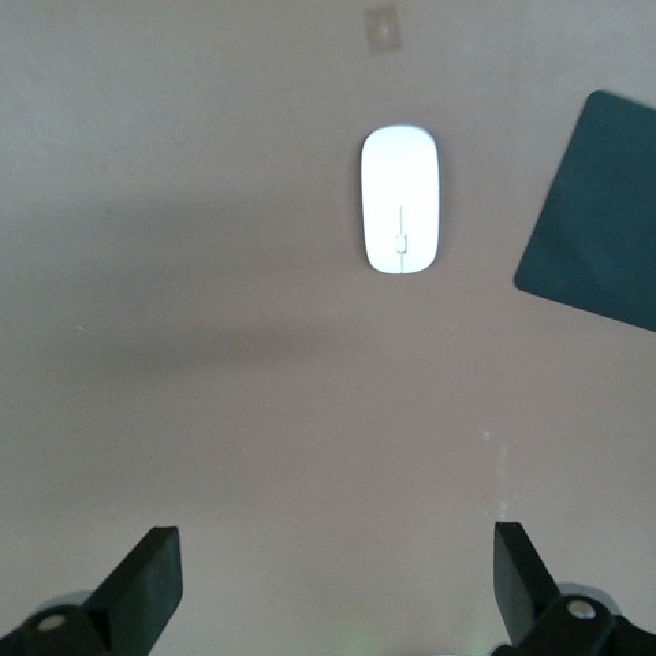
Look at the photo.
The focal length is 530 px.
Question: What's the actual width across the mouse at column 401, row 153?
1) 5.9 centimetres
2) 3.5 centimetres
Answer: 1

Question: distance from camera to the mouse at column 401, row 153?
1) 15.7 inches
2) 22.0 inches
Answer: 1

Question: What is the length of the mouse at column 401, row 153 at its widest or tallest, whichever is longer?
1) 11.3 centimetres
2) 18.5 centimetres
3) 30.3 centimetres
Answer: 1

